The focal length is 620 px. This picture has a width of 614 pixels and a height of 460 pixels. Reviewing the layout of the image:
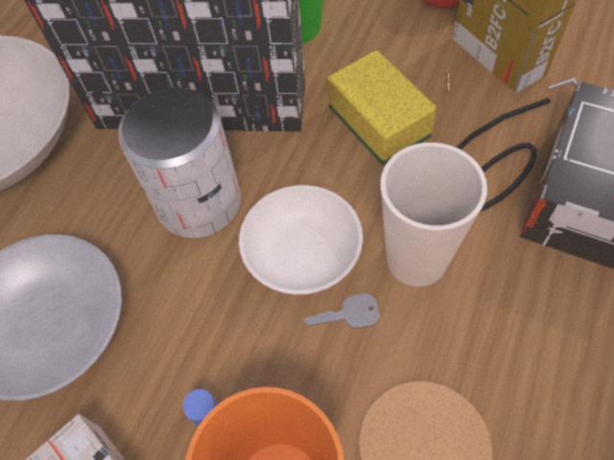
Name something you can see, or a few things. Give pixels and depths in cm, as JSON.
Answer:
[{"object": "bowl", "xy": [300, 240], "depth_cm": 50.6}, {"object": "can", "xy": [181, 160], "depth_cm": 42.3}, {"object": "sponge", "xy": [380, 106], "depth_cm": 52.2}]

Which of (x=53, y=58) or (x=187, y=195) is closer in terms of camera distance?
(x=187, y=195)

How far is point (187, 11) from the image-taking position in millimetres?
449

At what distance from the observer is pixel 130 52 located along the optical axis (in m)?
0.489

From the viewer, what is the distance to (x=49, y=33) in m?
0.476

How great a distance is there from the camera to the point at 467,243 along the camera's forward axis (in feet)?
1.640

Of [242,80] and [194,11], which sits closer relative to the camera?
[194,11]

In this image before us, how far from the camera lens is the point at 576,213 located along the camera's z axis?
0.445 m

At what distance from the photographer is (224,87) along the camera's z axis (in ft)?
1.701

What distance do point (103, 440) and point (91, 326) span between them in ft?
0.322

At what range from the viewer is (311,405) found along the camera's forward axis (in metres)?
0.352

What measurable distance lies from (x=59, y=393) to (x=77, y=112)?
0.904 feet

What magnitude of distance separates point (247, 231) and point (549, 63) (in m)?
0.317

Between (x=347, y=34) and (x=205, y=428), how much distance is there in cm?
42.6

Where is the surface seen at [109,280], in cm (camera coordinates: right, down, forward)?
(-15.5, 3.9, 47.9)

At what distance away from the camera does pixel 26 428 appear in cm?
44.6

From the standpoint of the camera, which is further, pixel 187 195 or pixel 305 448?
pixel 187 195

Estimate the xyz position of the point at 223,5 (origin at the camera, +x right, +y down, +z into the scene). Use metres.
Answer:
(-0.061, -0.162, 0.442)
